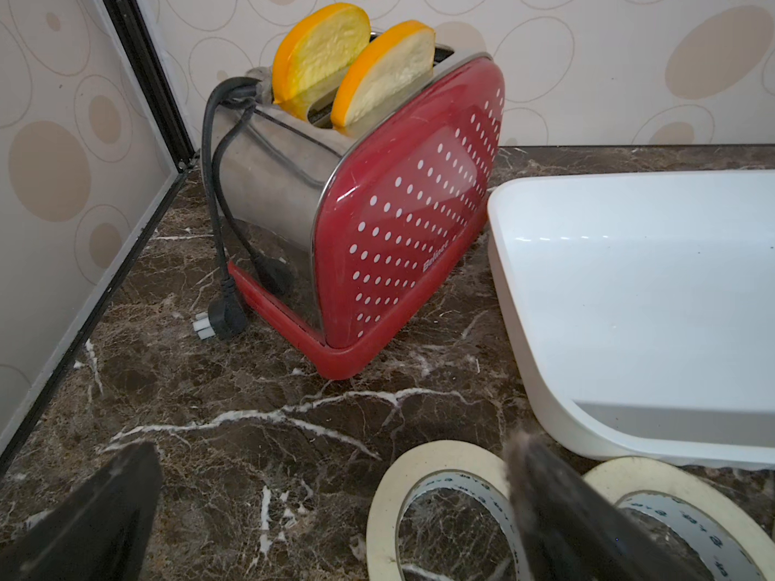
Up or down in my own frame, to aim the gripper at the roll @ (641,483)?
down
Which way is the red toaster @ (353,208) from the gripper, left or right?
right
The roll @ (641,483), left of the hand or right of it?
right
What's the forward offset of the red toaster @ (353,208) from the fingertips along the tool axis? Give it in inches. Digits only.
5.9
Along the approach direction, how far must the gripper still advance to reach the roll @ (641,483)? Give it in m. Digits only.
0.083
